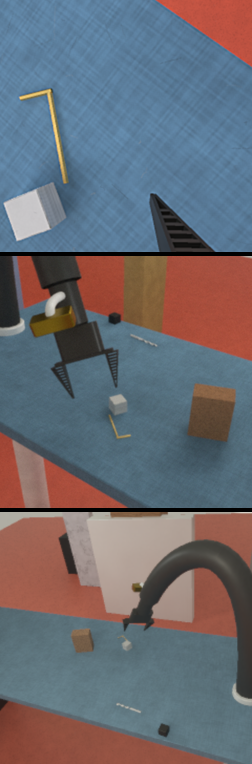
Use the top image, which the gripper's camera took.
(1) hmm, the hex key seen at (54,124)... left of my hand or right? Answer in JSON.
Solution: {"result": "left"}
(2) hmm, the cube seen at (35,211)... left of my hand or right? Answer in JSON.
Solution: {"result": "left"}
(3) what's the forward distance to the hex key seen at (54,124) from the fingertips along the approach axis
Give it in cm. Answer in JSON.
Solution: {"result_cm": 7.2}
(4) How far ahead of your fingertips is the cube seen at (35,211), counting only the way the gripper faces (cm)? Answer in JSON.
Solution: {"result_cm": 3.0}
